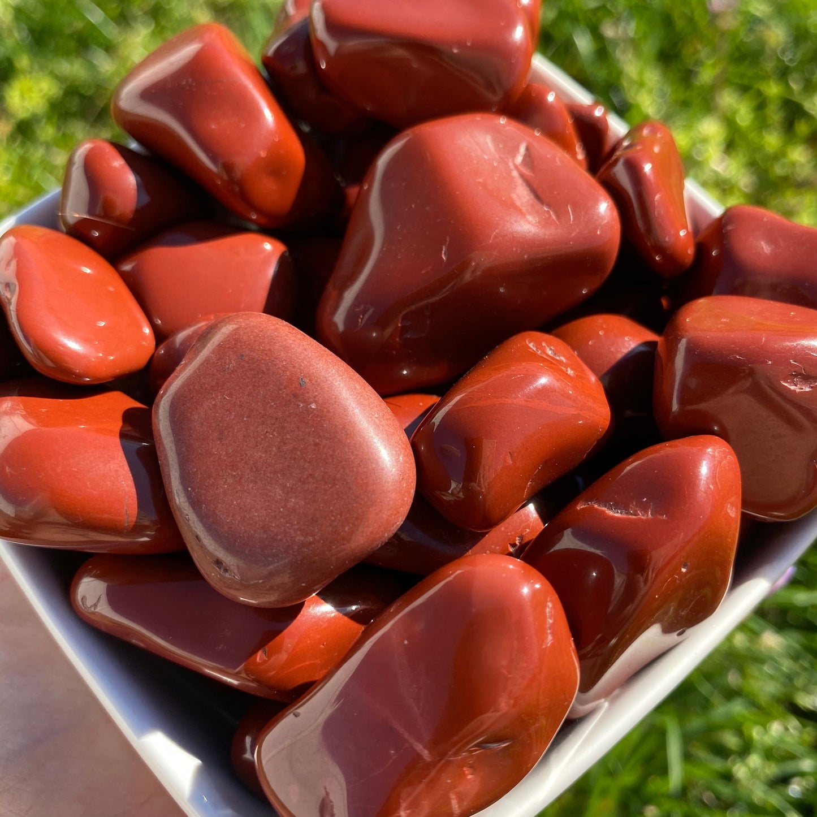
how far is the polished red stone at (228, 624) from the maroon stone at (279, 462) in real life 1.7 centimetres
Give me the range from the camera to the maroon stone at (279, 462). 11.9 centimetres
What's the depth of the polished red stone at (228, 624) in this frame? 12.4 centimetres
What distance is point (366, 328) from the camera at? 13.0 centimetres
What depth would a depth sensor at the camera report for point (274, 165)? 13.6 centimetres
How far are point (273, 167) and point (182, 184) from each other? 1.3 centimetres
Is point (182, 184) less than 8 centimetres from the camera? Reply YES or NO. NO
